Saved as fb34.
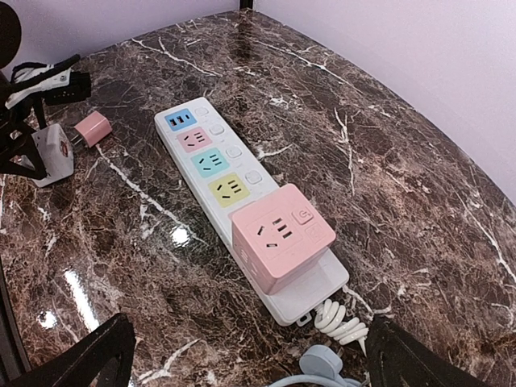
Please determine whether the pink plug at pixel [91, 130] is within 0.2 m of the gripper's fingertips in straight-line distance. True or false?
False
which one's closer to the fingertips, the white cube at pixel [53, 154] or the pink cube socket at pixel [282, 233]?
pink cube socket
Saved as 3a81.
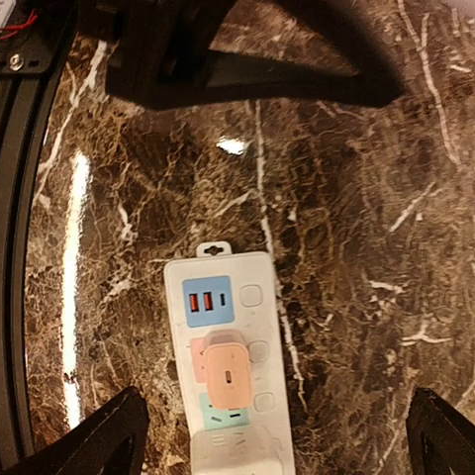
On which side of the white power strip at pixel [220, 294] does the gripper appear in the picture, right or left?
right
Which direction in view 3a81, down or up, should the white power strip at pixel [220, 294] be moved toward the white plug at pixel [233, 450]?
down
